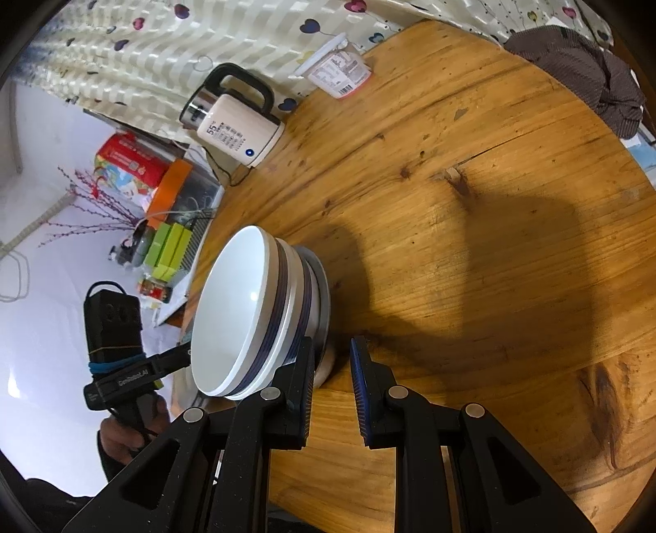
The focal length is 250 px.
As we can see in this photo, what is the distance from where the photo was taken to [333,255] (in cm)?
21.1

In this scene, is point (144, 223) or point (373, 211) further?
point (144, 223)

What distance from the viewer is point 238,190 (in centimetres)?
57.5

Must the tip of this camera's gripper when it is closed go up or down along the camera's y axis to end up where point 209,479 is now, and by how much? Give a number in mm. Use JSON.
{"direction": "down", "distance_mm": 22}

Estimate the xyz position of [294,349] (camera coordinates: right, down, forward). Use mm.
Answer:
(-16, 35, 120)

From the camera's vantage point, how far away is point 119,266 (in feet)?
3.320

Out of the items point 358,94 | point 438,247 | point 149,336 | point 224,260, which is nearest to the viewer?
point 438,247

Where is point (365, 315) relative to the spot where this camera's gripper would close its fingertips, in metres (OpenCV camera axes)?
(0.024, -0.012, 0.036)

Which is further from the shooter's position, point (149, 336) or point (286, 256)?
point (149, 336)

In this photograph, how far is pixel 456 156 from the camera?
0.151 m

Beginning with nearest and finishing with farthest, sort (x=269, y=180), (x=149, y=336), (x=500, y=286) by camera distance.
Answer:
(x=500, y=286) → (x=269, y=180) → (x=149, y=336)

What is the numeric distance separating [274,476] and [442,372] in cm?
16.6

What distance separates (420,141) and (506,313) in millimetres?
159

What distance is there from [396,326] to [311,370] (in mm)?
68

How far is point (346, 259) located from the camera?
0.651 ft

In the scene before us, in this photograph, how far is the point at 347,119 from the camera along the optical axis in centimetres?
29.9

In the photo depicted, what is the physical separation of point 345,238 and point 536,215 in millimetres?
148

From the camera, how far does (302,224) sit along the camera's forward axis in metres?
0.270

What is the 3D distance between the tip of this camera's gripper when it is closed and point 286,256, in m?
0.053

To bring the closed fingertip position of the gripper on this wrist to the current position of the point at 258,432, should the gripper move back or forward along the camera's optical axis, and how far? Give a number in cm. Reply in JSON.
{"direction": "back", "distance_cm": 7.0}

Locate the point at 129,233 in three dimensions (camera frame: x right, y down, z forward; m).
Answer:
(-1.042, -0.240, 1.010)

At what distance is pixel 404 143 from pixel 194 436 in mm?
244

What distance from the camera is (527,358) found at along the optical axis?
3.29 inches

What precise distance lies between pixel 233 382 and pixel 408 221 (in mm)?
147

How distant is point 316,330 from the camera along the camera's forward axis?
0.127m

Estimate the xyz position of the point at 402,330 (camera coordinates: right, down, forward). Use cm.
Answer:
(4.3, 3.0, 14.1)
